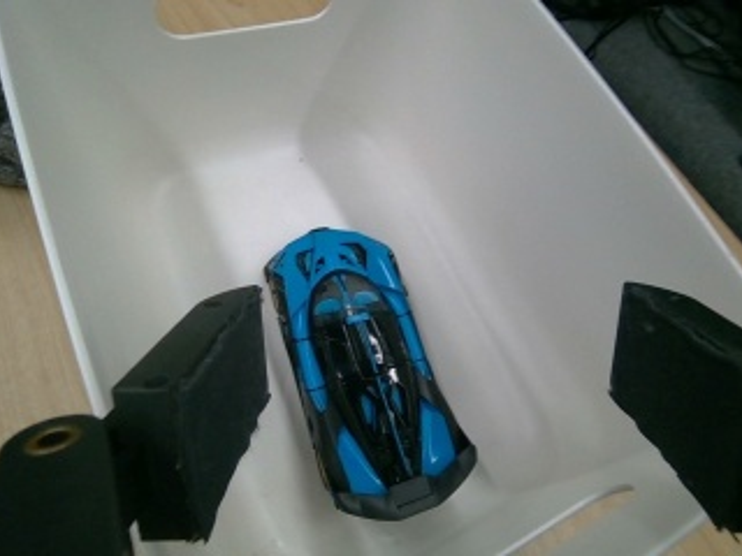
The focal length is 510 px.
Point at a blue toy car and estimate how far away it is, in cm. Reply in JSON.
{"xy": [365, 357], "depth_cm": 21.8}
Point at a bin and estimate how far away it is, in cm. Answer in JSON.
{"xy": [557, 151], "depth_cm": 22.3}
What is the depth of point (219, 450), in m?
0.075
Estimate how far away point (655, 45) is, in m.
1.630
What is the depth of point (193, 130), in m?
0.284
